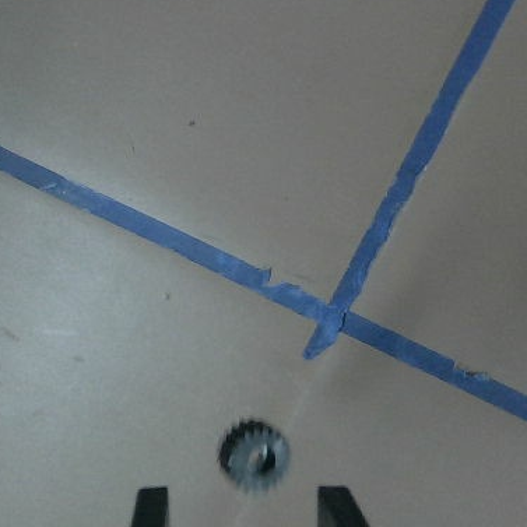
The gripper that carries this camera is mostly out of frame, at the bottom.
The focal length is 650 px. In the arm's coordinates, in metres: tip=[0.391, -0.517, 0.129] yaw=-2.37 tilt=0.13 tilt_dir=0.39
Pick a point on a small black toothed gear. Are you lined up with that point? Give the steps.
Small black toothed gear: pixel (255, 453)
Spot straight below the gripper: (258, 400)
Offset right in the picture ≈ -0.002 m
Offset up in the picture ≈ -0.025 m
Picture right, in the arm's axes = (cos(yaw), sin(yaw)) = (cos(-2.37), sin(-2.37)) = (-0.717, -0.697)
Picture up, in the arm's axes = (-sin(yaw), cos(yaw)) = (0.697, -0.717)
Move = offset right × picture right + offset up × picture up = -0.002 × (-0.717, -0.697) + (-0.025) × (0.697, -0.717) = (-0.016, 0.019) m
New position = tip + move = (0.391, -0.517) + (-0.016, 0.019) = (0.375, -0.498) m
Length of the move = √((-0.016)² + 0.019²) = 0.025 m
Lined up (within 0.02 m)? 0.025 ≥ 0.02, so no
